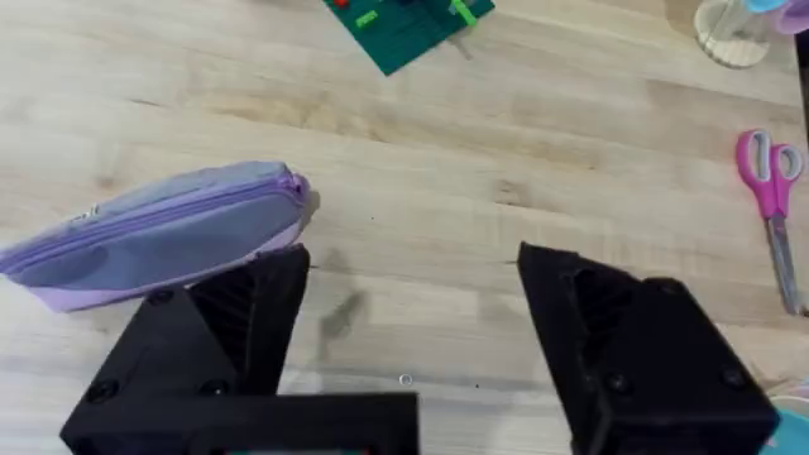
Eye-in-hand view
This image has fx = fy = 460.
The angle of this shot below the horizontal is 74°.
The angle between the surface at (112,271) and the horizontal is 72°.
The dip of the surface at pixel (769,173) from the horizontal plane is 7°.
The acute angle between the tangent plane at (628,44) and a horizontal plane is 0°.
